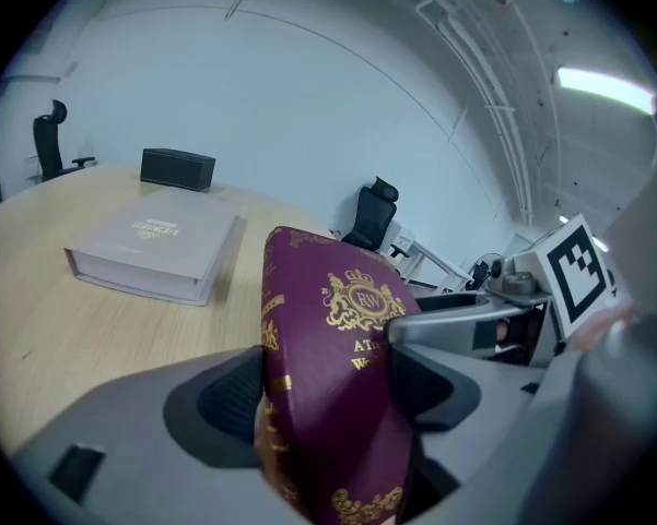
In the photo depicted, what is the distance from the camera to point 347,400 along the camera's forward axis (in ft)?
0.218

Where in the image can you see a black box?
[178, 167]

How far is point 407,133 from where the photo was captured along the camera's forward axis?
1365 mm

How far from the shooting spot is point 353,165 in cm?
142.8

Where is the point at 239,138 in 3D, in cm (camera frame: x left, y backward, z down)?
(70.5, -104.1, -100.3)

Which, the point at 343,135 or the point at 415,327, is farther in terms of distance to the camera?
the point at 343,135

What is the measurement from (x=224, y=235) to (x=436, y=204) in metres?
2.528

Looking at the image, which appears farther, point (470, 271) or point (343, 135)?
point (470, 271)

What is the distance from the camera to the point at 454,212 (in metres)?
2.164

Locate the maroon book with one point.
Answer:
(337, 356)

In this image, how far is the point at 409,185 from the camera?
5.582 ft

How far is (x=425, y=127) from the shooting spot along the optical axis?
136.0 cm

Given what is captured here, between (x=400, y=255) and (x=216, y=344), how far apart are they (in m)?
2.013

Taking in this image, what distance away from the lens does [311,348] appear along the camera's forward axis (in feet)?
0.258

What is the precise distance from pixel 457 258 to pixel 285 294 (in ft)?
12.756

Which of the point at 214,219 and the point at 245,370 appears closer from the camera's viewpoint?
the point at 245,370

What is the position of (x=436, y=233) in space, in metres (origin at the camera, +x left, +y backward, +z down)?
(-1.680, -2.275, -0.465)

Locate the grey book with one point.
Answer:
(153, 241)

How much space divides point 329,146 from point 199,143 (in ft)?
3.595

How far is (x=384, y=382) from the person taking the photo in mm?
79
